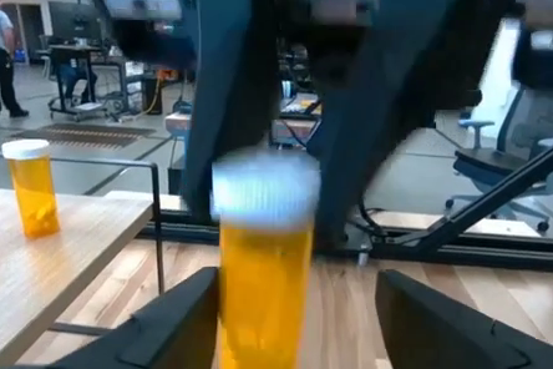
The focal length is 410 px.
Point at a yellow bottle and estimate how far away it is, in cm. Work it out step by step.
Position in the image: (26, 156)
Endpoints: (24, 140), (37, 237)
Size in the image = √((37 - 24)² + (237 - 140)²) = 98 px
True size ≈ 6.5 cm
Depth = focal length · true size / size in the image = 410 · 6.5 / 98 = 27.2 cm
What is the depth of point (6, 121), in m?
4.328
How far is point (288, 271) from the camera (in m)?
0.095
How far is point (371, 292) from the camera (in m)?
0.487
